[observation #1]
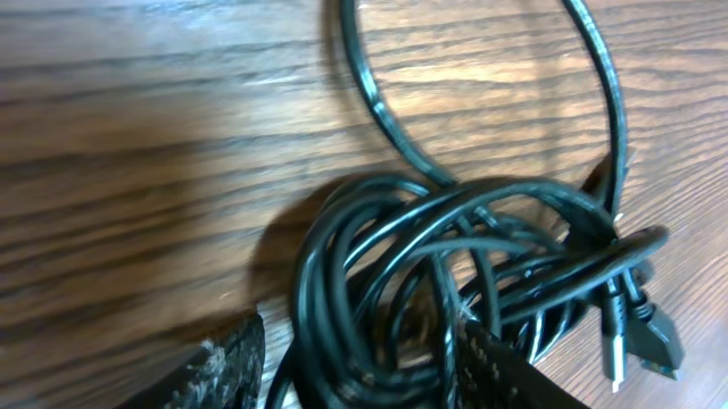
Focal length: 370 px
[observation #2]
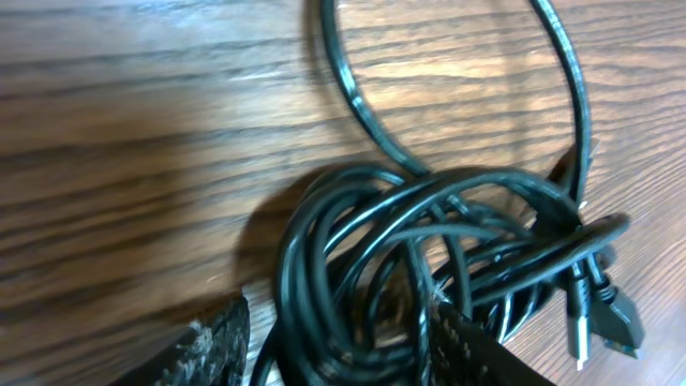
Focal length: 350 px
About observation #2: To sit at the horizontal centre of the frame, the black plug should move left.
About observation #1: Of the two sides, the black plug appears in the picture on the right.
